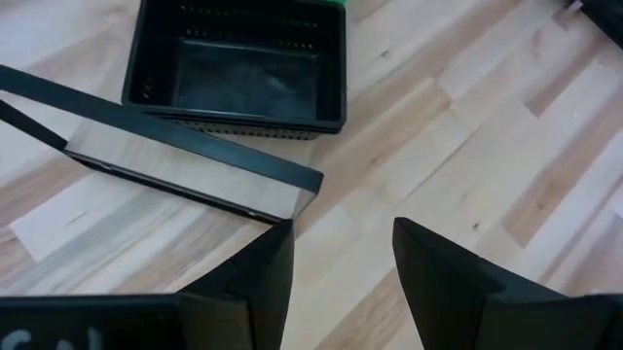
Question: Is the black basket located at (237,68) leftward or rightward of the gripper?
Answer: left

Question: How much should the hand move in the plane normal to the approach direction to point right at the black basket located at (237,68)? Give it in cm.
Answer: 8.3 to the left and 5.2 up

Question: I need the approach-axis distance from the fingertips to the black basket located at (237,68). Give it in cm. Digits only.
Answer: 21.4

